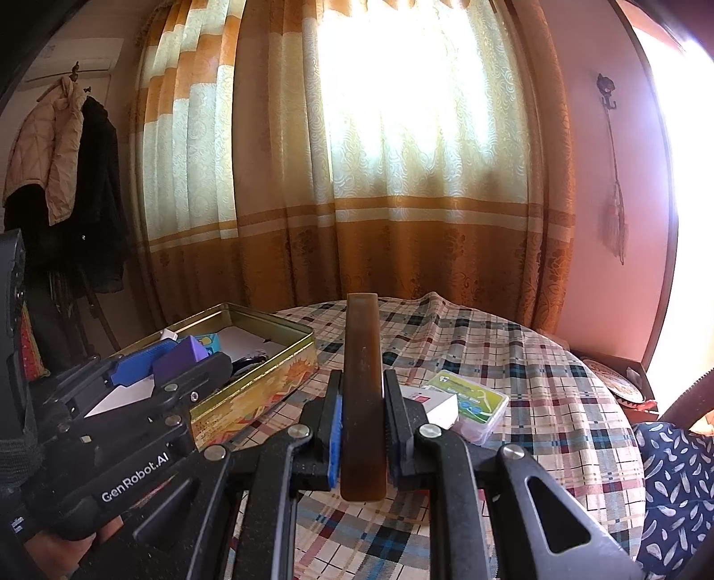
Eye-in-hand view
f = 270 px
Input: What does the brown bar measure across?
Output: About 16 millimetres across.
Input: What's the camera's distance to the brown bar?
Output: It's about 83 millimetres away.
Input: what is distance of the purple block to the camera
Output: It's 142 millimetres away.
